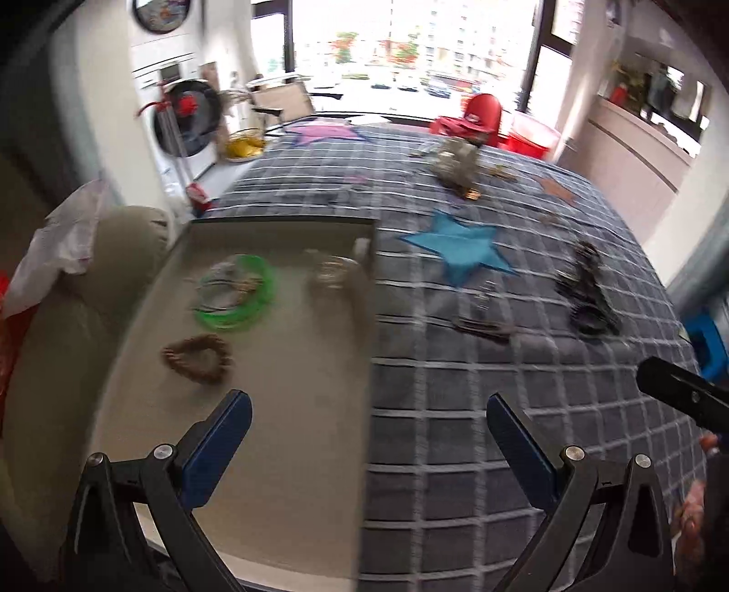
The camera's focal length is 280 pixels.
further back: the point at [578, 341] or the point at [579, 161]:
the point at [579, 161]
the point at [140, 208] to the point at [398, 505] dist:
25.9 inches
distance from camera to the point at [602, 377]:
7.8 inches
the point at [140, 208] z distance from camera:
16.4 inches
